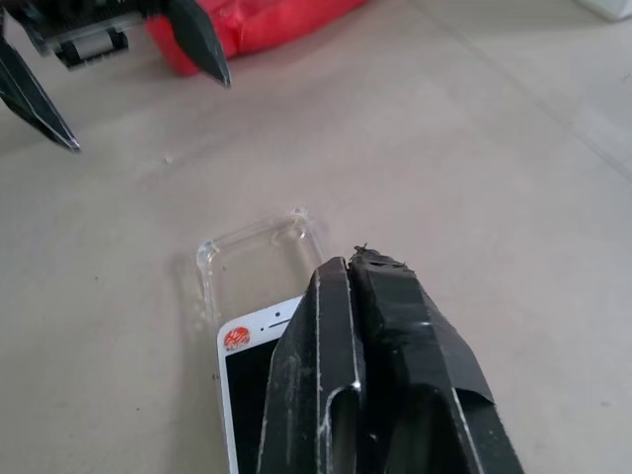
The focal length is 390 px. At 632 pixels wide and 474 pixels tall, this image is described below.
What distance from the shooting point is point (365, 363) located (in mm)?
63

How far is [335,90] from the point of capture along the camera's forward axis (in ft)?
0.840

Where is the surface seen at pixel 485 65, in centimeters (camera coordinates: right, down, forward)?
(11.0, -10.8, 24.3)

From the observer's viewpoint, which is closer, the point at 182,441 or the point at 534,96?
the point at 182,441

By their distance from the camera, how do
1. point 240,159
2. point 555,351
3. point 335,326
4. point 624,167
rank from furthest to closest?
point 240,159
point 624,167
point 555,351
point 335,326

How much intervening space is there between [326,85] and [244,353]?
0.606 feet

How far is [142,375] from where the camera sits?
16.9 cm

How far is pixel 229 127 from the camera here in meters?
0.252

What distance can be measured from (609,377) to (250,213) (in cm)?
16.9

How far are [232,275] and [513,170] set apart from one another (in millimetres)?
149

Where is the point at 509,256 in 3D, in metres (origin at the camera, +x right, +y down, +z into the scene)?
(0.086, 0.008, 0.169)

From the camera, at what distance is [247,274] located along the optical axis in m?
0.193

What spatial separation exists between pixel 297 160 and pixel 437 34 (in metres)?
0.145

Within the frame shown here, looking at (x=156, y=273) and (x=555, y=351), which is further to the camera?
(x=156, y=273)

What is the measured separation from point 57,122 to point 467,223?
19.8 centimetres

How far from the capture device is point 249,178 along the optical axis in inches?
8.87

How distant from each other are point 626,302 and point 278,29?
25.5cm

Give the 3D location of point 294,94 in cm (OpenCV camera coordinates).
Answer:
(-1.1, -9.5, 26.1)

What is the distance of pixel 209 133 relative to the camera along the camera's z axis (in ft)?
0.827

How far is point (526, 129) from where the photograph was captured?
20.7 centimetres

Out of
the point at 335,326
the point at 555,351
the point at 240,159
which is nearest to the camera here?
the point at 335,326

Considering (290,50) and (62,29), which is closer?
(62,29)

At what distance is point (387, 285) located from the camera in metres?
0.071
